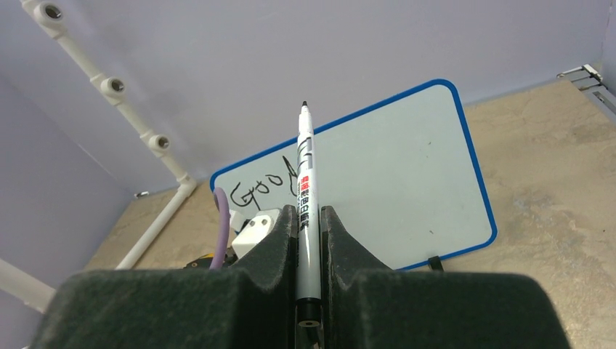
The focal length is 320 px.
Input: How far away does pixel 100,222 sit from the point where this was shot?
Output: Depth: 873 millimetres.
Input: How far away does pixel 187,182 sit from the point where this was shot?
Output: Depth: 800 millimetres.
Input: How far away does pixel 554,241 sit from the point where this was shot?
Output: Depth: 368 millimetres.
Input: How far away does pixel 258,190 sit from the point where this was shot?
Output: Depth: 346 millimetres.
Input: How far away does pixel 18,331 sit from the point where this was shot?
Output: Depth: 661 millimetres.
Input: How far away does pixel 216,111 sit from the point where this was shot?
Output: Depth: 738 millimetres.
